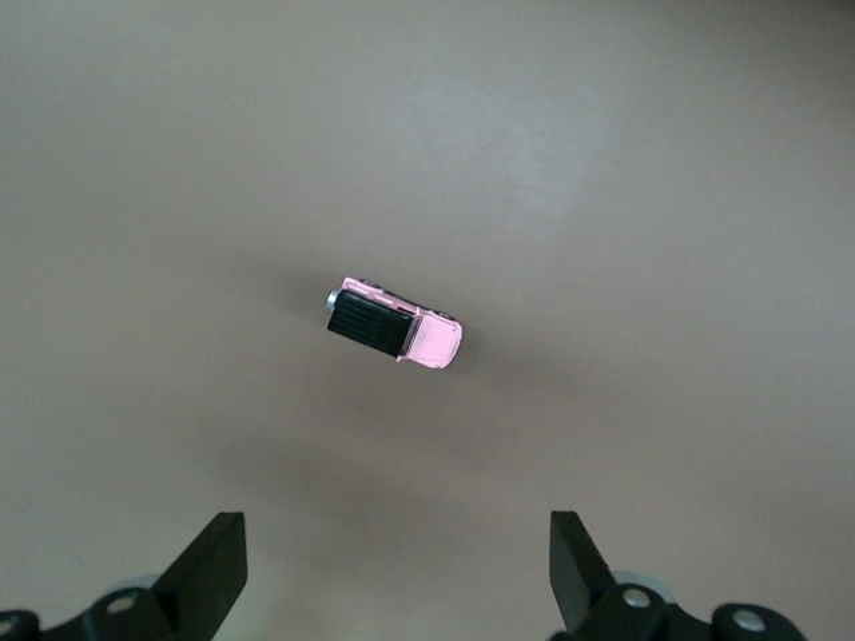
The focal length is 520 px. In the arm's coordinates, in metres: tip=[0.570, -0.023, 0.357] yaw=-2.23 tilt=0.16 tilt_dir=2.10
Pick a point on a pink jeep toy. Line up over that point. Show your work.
Pink jeep toy: pixel (384, 321)
Going straight down, the gripper lands at: (443, 301)
Error right in the picture ≈ -0.051 m
Error up in the picture ≈ -0.006 m
Picture right, in the arm's axes = (cos(yaw), sin(yaw)) = (cos(-2.23), sin(-2.23)) = (-0.612, -0.790)
Picture up, in the arm's axes = (-sin(yaw), cos(yaw)) = (0.790, -0.612)
Move = error right · picture right + error up · picture up = -0.051 · (-0.612, -0.790) + (-0.006) · (0.790, -0.612) = (0.026, 0.044) m
Target = tip + move = (0.570, -0.023) + (0.026, 0.044) = (0.596, 0.021) m
Distance to move = √(0.026² + 0.044²) = 0.051 m
Lined up before moving (within 0.02 m)? 0.051 ≥ 0.02, so no
